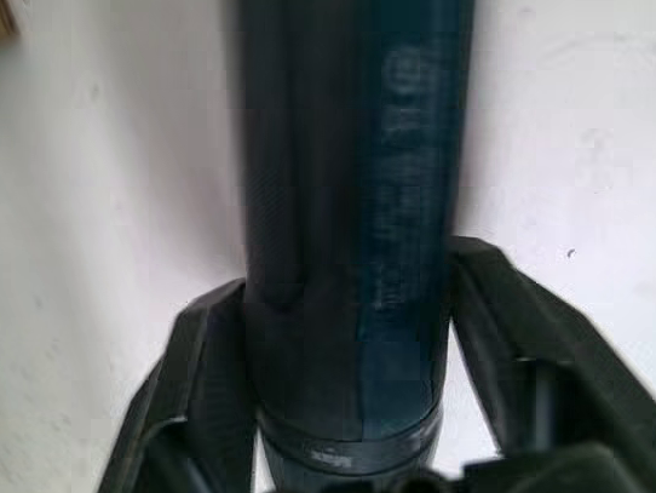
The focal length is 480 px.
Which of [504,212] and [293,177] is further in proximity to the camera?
[504,212]

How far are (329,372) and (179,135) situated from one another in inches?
2.04

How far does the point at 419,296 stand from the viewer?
0.08m

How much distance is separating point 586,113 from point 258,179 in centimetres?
6.3

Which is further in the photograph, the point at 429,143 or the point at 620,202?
the point at 620,202

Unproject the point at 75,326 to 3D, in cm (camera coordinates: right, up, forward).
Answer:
(-6.3, -2.0, 11.5)

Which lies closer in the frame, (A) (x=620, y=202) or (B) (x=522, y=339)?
(B) (x=522, y=339)

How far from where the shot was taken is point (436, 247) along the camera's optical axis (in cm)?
7.6

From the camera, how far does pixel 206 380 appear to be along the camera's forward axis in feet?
0.23

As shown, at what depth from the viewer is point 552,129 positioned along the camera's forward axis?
91mm

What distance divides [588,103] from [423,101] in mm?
42

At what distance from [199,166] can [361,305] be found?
4.2 centimetres

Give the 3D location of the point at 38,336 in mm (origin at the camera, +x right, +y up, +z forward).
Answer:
(-75, -23, 117)

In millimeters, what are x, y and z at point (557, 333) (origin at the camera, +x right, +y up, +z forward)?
(33, -12, 68)

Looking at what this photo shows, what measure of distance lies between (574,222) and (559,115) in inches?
0.93

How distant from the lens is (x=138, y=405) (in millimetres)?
68

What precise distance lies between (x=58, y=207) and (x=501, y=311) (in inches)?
3.57

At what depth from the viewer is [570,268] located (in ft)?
0.34

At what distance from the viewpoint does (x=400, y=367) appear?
8.2cm

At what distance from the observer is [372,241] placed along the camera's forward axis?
0.07 m

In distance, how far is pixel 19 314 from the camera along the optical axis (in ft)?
0.38
